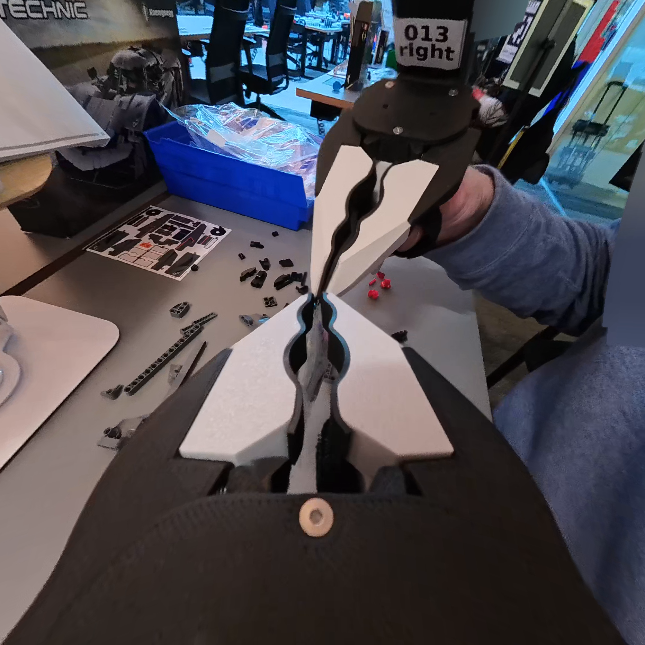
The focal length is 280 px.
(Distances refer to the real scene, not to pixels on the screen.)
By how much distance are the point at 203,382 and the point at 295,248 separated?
0.43 metres

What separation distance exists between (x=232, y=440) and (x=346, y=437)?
0.090 feet

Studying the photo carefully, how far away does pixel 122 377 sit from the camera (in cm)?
28.8

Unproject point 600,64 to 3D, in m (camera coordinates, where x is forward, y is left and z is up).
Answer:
(2.785, -2.714, 2.524)

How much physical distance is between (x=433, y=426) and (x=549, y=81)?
2.01m

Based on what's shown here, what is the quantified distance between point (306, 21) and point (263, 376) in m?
6.78

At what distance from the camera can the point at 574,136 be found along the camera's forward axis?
3161 millimetres

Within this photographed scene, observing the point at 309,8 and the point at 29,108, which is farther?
the point at 309,8

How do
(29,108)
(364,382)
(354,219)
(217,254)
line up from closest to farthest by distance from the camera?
(364,382)
(354,219)
(29,108)
(217,254)

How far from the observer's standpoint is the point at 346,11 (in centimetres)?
500.0

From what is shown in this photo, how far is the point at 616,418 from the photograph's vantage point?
21.7 cm

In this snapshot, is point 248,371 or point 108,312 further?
point 108,312

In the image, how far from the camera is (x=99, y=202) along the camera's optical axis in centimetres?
44.4

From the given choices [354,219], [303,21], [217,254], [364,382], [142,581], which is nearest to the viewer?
[142,581]

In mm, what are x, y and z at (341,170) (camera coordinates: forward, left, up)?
(171, -11, 93)

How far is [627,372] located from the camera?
0.740 ft

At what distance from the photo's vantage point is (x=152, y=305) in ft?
1.17

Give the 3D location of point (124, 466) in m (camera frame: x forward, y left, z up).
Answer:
(0.060, 0.043, -0.031)

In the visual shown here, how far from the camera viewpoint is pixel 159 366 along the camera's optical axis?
0.972 feet

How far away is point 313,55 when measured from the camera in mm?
4818

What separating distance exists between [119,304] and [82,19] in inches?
14.47

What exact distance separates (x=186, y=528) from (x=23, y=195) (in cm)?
30.7

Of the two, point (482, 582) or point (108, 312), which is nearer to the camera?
point (482, 582)
